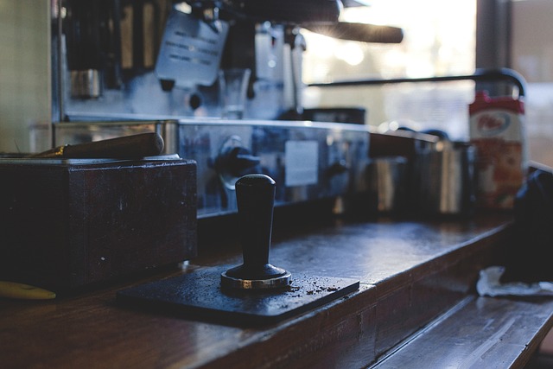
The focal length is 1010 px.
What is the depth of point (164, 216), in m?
0.935
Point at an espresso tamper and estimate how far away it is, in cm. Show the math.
Position in the image: (255, 237)
Edges: (255, 289), (256, 174)
Size in the image = √((256 − 255)² + (289 − 174)²) = 115 px
Real size ≈ 9.7 cm
Depth = focal length × real size ÷ size in the image = 1010 × 9.7 ÷ 115 = 85.2 cm
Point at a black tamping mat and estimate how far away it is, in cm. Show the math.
Position in the image: (234, 302)
Edges: (117, 298), (359, 286)
Size in the image = √((359 − 117)² + (298 − 286)²) = 242 px
Real size ≈ 19.9 cm
Depth = focal length × real size ÷ size in the image = 1010 × 19.9 ÷ 242 = 83.1 cm
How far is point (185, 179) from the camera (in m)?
0.960
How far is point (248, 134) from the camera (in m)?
1.167
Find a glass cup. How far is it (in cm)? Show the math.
Position in the image: (233, 92)
Edges: (232, 118), (235, 68)
Size in the image = √((235 − 232)² + (118 − 68)²) = 50 px
Real size ≈ 7.0 cm
Depth = focal length × real size ÷ size in the image = 1010 × 7.0 ÷ 50 = 141.4 cm
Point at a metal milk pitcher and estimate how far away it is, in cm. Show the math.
Position in the image: (445, 179)
Edges: (441, 213), (448, 140)
Size in the image = √((448 − 441)² + (213 − 140)²) = 73 px
Real size ≈ 10.7 cm
Depth = focal length × real size ÷ size in the image = 1010 × 10.7 ÷ 73 = 148.0 cm
